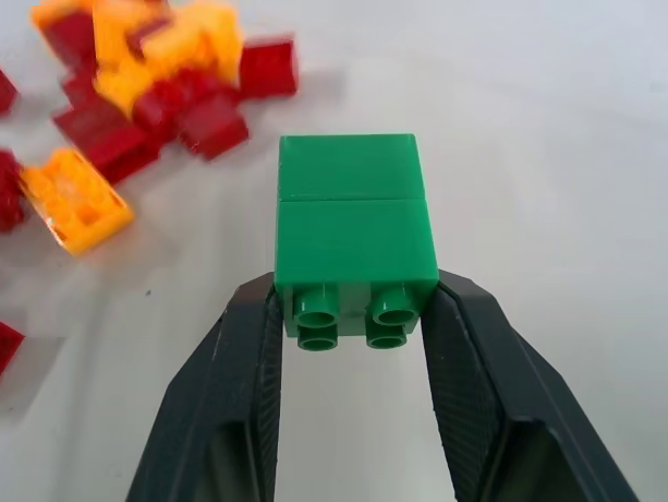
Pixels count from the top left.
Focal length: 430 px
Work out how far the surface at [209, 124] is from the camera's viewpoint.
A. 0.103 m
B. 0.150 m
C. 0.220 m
C
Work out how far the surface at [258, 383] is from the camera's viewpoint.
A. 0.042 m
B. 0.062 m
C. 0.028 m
B
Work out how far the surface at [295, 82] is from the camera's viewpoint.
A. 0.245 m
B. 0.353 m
A
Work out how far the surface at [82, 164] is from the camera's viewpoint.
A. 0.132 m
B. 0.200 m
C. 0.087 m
B
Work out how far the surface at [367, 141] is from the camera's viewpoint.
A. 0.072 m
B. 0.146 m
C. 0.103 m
C
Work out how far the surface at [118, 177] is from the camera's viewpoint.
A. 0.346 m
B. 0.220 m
B
